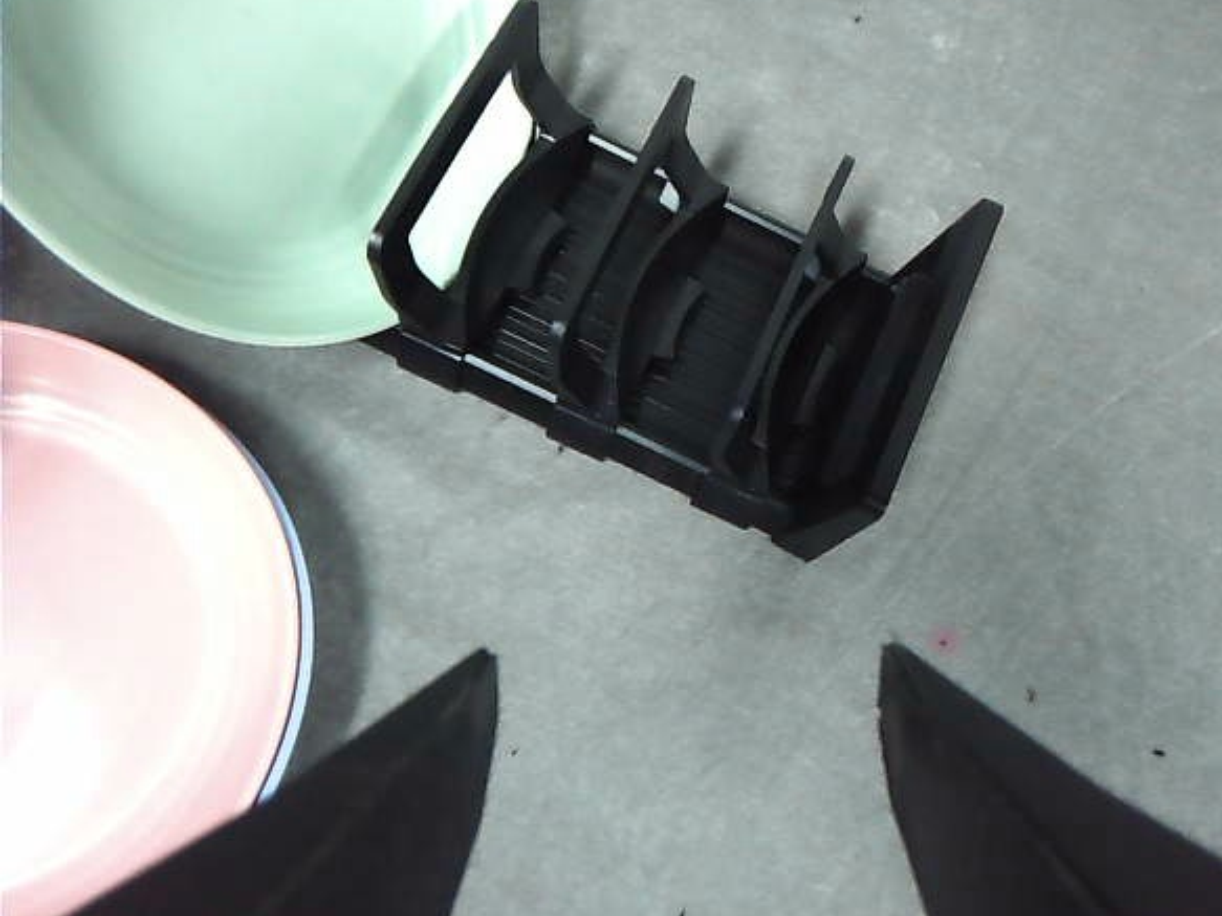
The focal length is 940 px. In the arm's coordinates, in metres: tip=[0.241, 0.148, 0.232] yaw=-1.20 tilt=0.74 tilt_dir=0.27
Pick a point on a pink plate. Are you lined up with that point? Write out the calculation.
Pink plate: at (151, 585)
Where the gripper would land, going straight down: (622, 758)
Error right in the picture ≈ -0.154 m
Error up in the picture ≈ 0.049 m
Picture right, in the arm's axes = (cos(yaw), sin(yaw)) = (cos(-1.20), sin(-1.20)) = (0.362, -0.932)
Picture up, in the arm's axes = (-sin(yaw), cos(yaw)) = (0.932, 0.362)
Move = error right × picture right + error up × picture up = -0.154 × (0.362, -0.932) + 0.049 × (0.932, 0.362) = (-0.010, 0.161) m
Goal = tip + move = (0.241, 0.148) + (-0.010, 0.161) = (0.231, 0.309) m
Length of the move = √((-0.010)² + 0.161²) = 0.161 m
Lined up (within 0.02 m)? 0.161 ≥ 0.02, so no
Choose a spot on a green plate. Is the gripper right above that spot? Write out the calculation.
Green plate: at (221, 114)
Where the gripper would land, going straight down: (622, 758)
Error right in the picture ≈ -0.134 m
Error up in the picture ≈ 0.182 m
Picture right, in the arm's axes = (cos(yaw), sin(yaw)) = (cos(-1.20), sin(-1.20)) = (0.362, -0.932)
Picture up, in the arm's axes = (-sin(yaw), cos(yaw)) = (0.932, 0.362)
Move = error right × picture right + error up × picture up = -0.134 × (0.362, -0.932) + 0.182 × (0.932, 0.362) = (0.121, 0.191) m
Goal = tip + move = (0.241, 0.148) + (0.121, 0.191) = (0.362, 0.339) m
Length of the move = √(0.121² + 0.191²) = 0.226 m
Lined up (within 0.02 m)? 0.226 ≥ 0.02, so no
